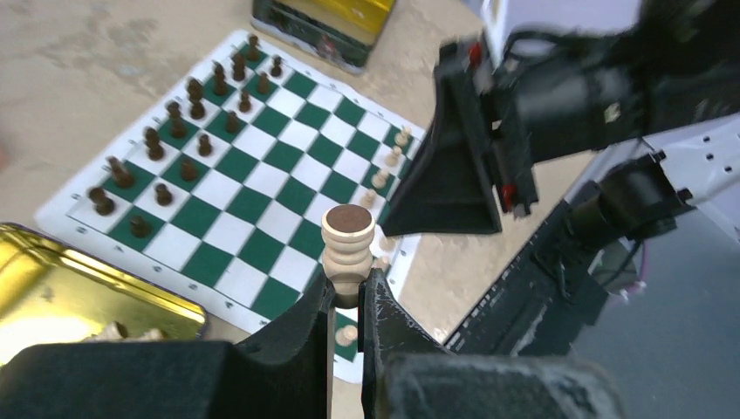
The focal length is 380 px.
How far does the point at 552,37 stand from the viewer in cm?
19.3

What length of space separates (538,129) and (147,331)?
0.337 m

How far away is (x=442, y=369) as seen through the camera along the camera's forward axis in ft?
0.107

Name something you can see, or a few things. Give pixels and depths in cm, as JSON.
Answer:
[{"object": "gold tin", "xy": [52, 288], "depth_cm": 30.7}]

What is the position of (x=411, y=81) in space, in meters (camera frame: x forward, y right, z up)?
(0.559, 0.053, 0.196)

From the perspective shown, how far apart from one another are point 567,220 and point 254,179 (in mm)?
413

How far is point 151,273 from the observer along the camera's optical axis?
33.6 centimetres

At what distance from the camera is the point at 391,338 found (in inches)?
3.17

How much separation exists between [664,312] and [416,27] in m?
0.563

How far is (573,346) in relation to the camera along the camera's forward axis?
436mm

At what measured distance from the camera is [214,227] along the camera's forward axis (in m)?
0.372

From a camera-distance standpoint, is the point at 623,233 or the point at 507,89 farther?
the point at 623,233

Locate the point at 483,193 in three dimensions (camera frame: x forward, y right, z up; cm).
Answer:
(21.2, 6.1, 1.1)

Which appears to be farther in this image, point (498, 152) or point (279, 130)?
point (279, 130)

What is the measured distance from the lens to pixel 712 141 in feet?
1.191

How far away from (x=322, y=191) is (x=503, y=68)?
284mm

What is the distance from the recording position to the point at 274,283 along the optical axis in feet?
1.207

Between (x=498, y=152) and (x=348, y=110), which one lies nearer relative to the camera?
(x=498, y=152)
